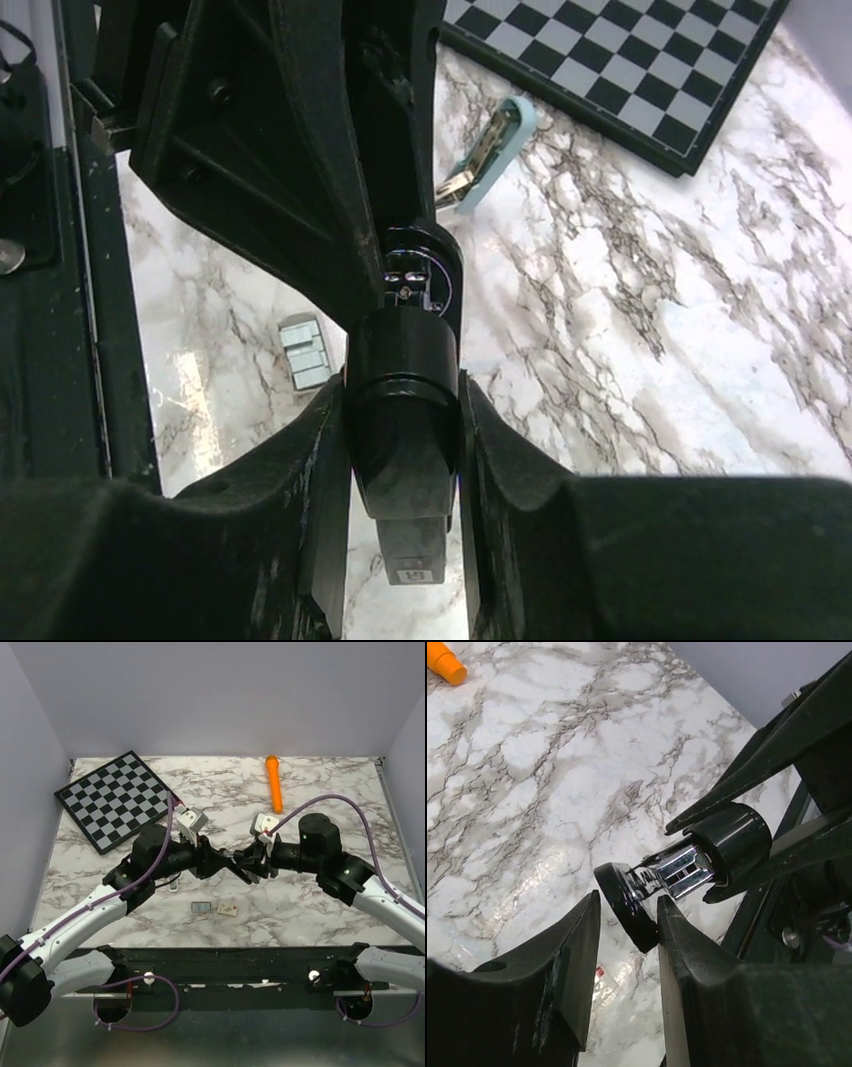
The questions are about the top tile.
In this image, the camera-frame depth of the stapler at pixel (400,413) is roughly 118 millimeters.
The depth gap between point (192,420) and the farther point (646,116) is 119 millimeters.
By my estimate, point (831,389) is 422 millimeters from the camera.
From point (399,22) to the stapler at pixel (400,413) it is 103 millimeters.
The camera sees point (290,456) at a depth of 90 millimeters.
